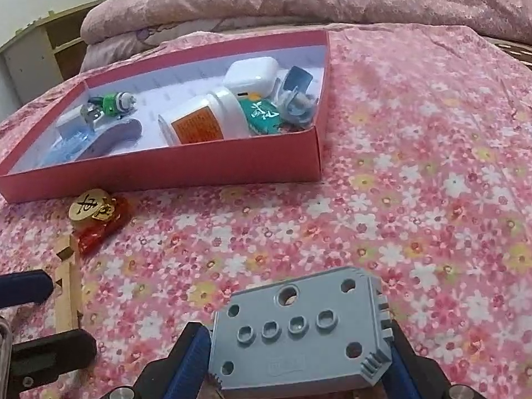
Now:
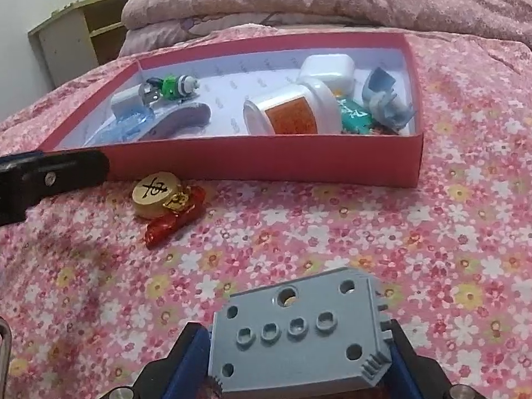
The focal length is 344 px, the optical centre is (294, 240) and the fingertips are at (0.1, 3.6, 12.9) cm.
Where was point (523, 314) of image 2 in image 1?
[422, 301]
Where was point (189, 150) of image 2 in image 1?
[113, 165]
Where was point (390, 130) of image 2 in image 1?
[298, 127]
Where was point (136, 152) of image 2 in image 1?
[72, 171]
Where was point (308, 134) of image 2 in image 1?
[212, 140]
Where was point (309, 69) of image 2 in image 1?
[231, 76]
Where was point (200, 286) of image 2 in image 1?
[121, 289]
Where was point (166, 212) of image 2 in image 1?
[95, 223]
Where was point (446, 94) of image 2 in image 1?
[366, 84]
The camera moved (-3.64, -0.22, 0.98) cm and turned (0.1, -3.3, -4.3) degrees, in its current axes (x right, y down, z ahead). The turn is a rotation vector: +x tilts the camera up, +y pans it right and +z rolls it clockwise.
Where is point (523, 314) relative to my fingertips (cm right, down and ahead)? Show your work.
In image 1: (422, 301)
Lens distortion: too large to triangulate
Depth ≈ 11.2 cm
Right of the camera ≈ 9.1 cm
Down from the camera ≈ 3.0 cm
Offset = (right, down, depth) - fingertips = (9.1, 3.0, 11.2) - (0.1, 3.6, 12.9) = (9.0, -0.6, -1.7) cm
Between the fingers? no
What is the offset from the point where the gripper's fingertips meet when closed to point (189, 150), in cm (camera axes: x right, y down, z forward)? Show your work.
In image 1: (113, 165)
Lens distortion: too large to triangulate
Depth ≈ 17.4 cm
Right of the camera ≈ -5.7 cm
Down from the camera ≈ -4.8 cm
Offset = (right, down, depth) - fingertips = (-5.7, -4.8, 17.4) - (0.1, 3.6, 12.9) = (-5.8, -8.4, 4.5) cm
Between the fingers? no
